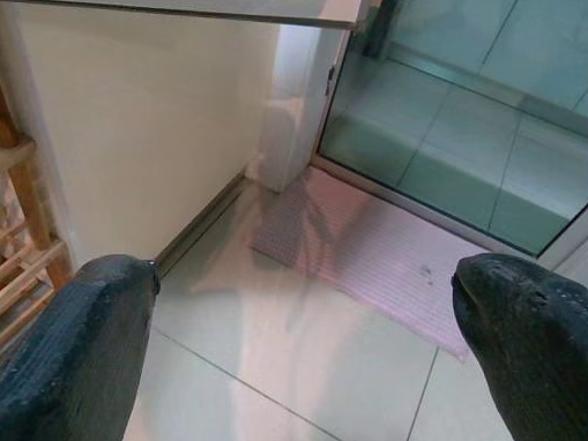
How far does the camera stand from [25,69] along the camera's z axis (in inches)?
17.21

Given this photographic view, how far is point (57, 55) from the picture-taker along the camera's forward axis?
17.95 inches

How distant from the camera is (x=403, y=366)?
904 millimetres

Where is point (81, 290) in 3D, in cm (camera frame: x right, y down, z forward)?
(-3.3, 1.1, 7.1)

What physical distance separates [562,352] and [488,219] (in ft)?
3.98

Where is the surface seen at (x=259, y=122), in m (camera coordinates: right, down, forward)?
(-0.077, -0.215, 1.036)

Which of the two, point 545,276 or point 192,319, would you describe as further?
point 192,319

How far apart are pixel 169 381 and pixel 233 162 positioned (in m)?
0.47

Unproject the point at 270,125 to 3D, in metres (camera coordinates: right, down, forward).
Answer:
(-0.052, -0.212, 1.049)

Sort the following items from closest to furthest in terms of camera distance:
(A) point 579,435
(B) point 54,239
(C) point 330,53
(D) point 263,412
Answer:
1. (A) point 579,435
2. (B) point 54,239
3. (D) point 263,412
4. (C) point 330,53

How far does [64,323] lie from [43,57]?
46.6 centimetres

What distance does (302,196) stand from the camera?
1131 mm

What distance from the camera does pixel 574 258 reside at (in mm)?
1033

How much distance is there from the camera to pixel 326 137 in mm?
1325

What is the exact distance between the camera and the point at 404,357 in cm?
91.7

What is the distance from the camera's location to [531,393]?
0.08 metres

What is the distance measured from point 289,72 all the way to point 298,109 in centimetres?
8.3

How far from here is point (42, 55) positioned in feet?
1.45

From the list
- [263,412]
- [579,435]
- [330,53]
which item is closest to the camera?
[579,435]

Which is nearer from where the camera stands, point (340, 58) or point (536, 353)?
point (536, 353)

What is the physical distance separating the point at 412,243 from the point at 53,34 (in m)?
0.86

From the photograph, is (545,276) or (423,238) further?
(423,238)

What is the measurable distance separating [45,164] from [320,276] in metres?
0.61
